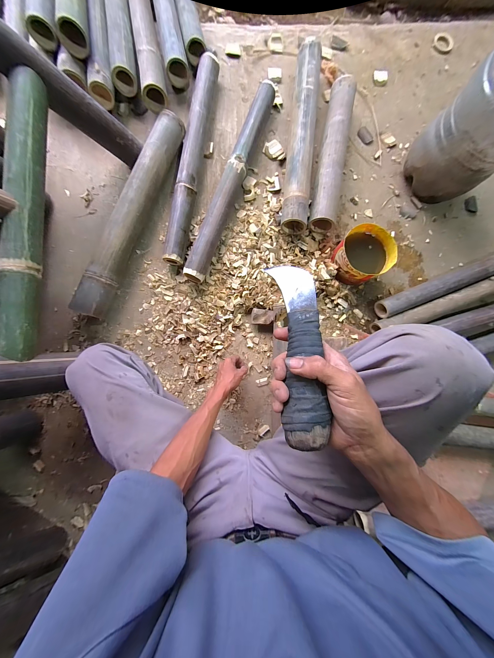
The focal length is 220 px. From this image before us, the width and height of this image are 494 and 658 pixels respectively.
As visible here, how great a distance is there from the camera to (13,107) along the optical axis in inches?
15.65

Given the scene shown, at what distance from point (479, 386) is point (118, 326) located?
711mm

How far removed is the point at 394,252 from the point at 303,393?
601mm

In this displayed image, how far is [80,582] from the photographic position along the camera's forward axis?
0.571 ft

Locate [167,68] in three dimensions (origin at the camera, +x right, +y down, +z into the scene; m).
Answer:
(-0.219, -0.716, 0.595)

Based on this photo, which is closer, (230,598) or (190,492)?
(230,598)

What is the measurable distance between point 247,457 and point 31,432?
57.0cm

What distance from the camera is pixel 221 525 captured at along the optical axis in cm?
32.5

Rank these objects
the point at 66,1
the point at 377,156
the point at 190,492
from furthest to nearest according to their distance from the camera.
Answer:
the point at 377,156, the point at 66,1, the point at 190,492

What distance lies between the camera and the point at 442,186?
2.134 feet

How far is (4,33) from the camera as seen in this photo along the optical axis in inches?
14.76

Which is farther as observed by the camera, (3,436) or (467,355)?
(3,436)

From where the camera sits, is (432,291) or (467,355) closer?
(467,355)

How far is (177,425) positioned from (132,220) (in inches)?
20.46

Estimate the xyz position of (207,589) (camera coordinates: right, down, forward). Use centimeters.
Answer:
(-3.7, 24.8, 20.6)

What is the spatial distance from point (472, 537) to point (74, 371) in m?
0.592

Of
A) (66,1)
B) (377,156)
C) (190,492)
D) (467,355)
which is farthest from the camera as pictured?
(377,156)

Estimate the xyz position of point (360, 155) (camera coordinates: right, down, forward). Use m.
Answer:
(0.376, -0.574, 0.714)

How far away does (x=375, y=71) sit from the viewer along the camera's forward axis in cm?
73.6

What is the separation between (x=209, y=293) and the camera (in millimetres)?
636

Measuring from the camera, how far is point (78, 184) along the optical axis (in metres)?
0.612

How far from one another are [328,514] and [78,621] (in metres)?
0.308

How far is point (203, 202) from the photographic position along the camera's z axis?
656 millimetres
